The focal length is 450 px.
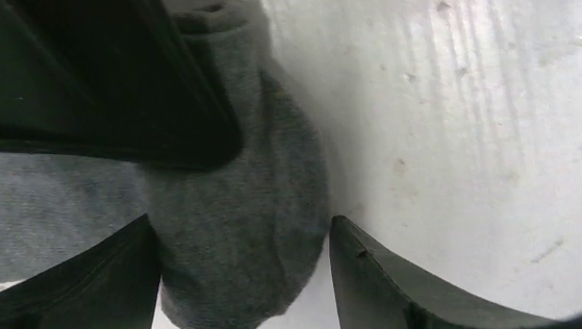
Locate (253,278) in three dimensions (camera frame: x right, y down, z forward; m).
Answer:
(-0.011, 0.034, 0.133)

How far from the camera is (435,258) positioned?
0.15 m

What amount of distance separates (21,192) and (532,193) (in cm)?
16.8

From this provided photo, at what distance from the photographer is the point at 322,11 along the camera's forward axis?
0.13m

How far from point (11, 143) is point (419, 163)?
11.2 cm

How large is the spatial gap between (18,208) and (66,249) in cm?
2.2

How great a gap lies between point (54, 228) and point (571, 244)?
0.17 metres

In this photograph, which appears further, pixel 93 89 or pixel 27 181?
pixel 27 181

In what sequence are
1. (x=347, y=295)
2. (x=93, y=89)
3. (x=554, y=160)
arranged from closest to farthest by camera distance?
(x=93, y=89) < (x=347, y=295) < (x=554, y=160)

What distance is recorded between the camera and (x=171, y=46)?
0.10m

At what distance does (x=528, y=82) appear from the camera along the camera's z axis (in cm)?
13.4

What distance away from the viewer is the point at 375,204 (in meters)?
0.15

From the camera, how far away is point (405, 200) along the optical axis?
0.15 meters

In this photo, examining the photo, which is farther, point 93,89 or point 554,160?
point 554,160

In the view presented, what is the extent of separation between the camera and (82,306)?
0.265 feet

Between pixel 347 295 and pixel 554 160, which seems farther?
pixel 554 160

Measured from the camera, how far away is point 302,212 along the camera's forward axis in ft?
0.44

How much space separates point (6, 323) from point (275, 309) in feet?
0.29

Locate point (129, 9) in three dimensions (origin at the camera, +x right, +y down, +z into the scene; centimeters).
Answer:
(-3.3, -3.1, 8.9)

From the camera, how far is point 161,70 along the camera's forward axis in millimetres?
99

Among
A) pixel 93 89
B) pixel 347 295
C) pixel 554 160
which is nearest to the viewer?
pixel 93 89

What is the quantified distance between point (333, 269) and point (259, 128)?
0.05 m

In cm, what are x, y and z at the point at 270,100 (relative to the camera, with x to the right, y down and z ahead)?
(-0.6, -1.8, 12.9)
